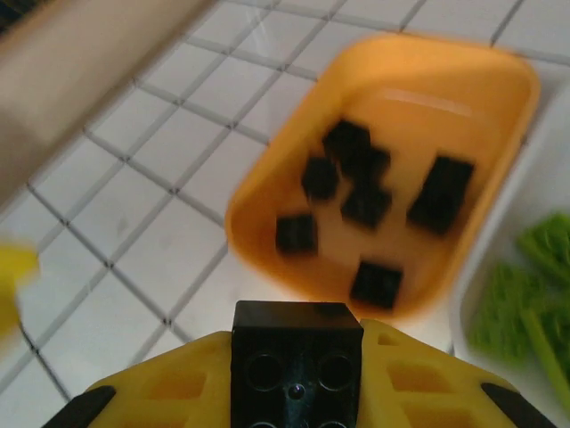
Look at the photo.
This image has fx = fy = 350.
Query: Does moving the white plastic tray near x=535, y=191 to the image centre require decreasing its x-coordinate? Answer in JSON.
Result: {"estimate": "yes"}
Query: From the wrist camera's view, if the gripper slides left, is it moving away from or toward the small black brick near x=377, y=281? Answer in JSON.
Result: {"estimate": "away from"}
